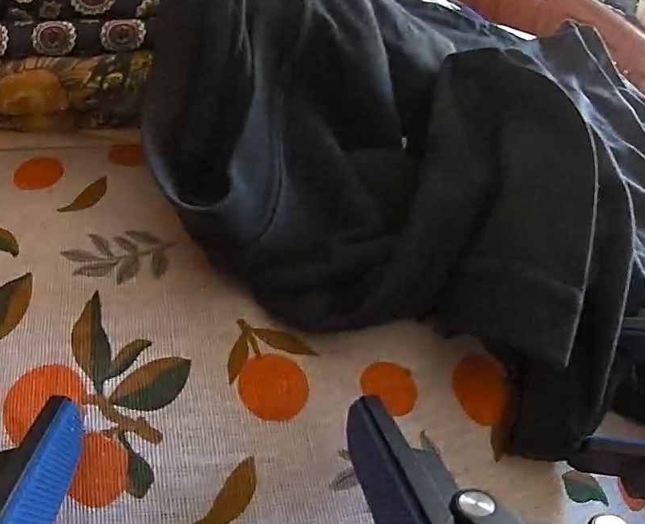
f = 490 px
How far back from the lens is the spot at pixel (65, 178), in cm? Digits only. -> 17.2
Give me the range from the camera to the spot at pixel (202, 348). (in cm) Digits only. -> 14.2
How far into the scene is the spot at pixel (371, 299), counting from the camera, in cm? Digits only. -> 15.9
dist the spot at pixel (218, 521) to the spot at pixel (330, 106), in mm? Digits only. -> 138
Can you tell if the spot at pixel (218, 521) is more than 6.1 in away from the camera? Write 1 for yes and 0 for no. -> 0
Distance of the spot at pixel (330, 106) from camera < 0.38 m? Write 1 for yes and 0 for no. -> 1
